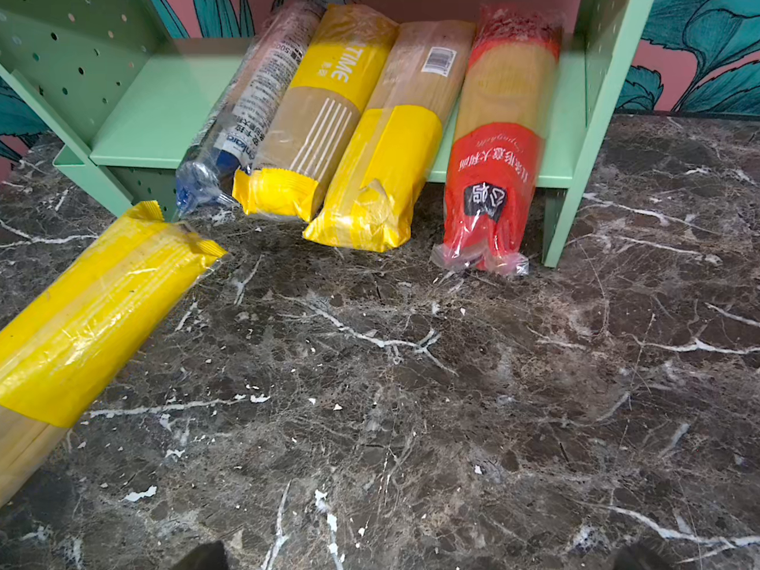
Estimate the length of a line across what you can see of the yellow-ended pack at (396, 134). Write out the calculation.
Physical size ≈ 7.3 cm
Edges: (362, 118), (436, 153)
Size in pixels = √((436 − 362)² + (153 − 118)²) = 82 px
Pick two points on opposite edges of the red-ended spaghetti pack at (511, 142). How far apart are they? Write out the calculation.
Physical size ≈ 7.0 cm
Edges: (455, 134), (543, 147)
Size in pixels = √((543 − 455)² + (147 − 134)²) = 89 px
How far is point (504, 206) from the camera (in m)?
0.28
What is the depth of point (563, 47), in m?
0.39
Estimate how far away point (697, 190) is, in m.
0.46
